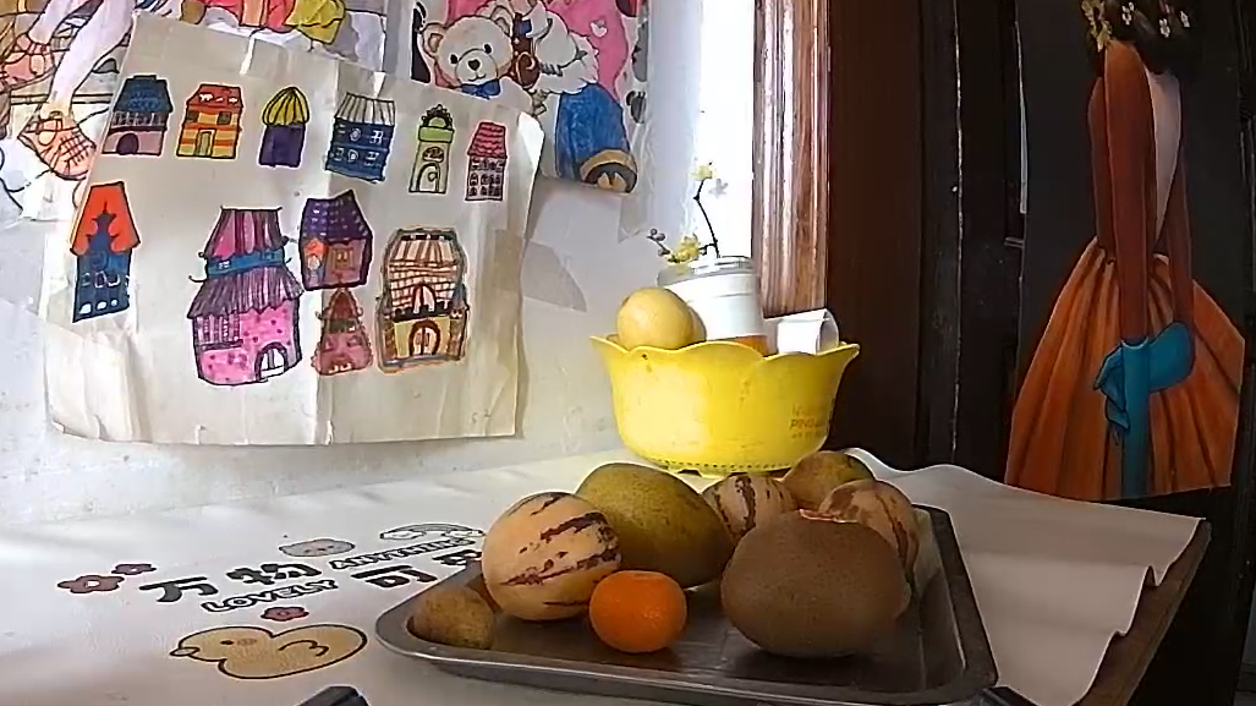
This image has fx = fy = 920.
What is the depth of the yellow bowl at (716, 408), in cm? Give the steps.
True span ~ 16.9 cm
Edges: (614, 405), (830, 411)
Apparent span = sqrt((830 - 614)**2 + (411 - 405)**2) = 216 px
Distance from the camera = focal length * true span / apparent span = 920 * 16.9 / 216 = 72.0 cm
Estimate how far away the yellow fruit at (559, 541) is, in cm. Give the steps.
True span ~ 5.0 cm
Edges: (504, 612), (589, 503)
Apparent span = sqrt((589 - 504)**2 + (612 - 503)**2) = 138 px
Distance from the camera = focal length * true span / apparent span = 920 * 5.0 / 138 = 33.3 cm
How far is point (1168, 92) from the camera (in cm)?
123.8
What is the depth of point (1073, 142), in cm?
110.2
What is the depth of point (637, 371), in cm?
67.7
